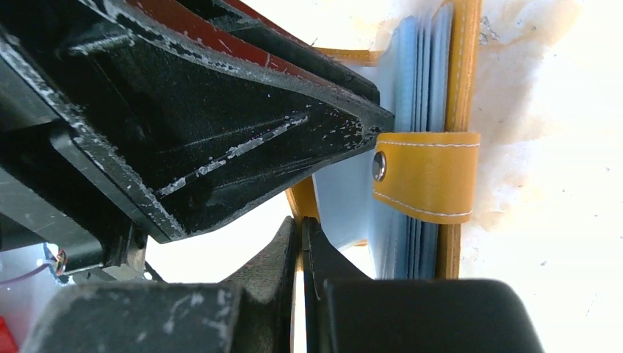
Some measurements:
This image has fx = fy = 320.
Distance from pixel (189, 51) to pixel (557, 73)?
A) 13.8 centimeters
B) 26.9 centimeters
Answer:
A
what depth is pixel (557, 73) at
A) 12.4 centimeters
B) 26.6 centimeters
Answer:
A
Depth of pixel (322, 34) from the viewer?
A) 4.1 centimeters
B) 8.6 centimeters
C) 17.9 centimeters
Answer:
C
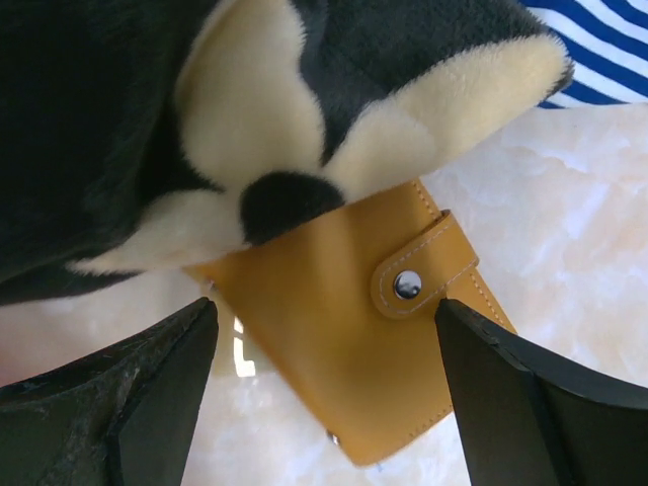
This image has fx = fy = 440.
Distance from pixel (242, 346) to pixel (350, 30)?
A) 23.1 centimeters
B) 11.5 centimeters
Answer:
B
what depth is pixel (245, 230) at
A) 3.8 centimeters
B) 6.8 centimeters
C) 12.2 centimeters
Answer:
C
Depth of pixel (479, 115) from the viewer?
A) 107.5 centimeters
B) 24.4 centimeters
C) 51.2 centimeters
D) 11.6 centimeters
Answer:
D
